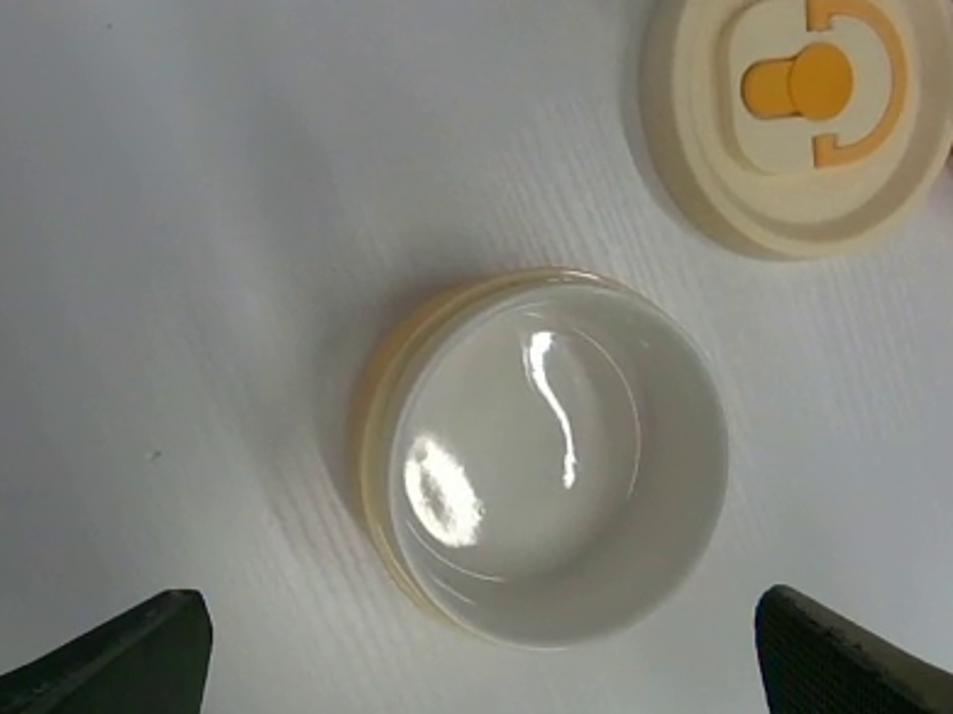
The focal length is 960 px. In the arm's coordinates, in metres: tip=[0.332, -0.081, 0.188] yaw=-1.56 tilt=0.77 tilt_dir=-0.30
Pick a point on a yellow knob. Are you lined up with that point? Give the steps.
Yellow knob: at (810, 84)
Going straight down, the gripper lands at: (331, 474)
Error right in the picture ≈ 0.160 m
Error up in the picture ≈ 0.127 m
Picture right, in the arm's axes = (cos(yaw), sin(yaw)) = (cos(-1.56), sin(-1.56)) = (0.011, -1.000)
Picture up, in the arm's axes = (-sin(yaw), cos(yaw)) = (1.000, 0.011)
Move = error right × picture right + error up × picture up = 0.160 × (0.011, -1.000) + 0.127 × (1.000, 0.011) = (0.129, -0.159) m
Target = tip + move = (0.332, -0.081) + (0.129, -0.159) = (0.461, -0.240) m
Distance to move = √(0.129² + (-0.159)²) = 0.205 m
Lined up (within 0.02 m)? 0.205 ≥ 0.02, so no
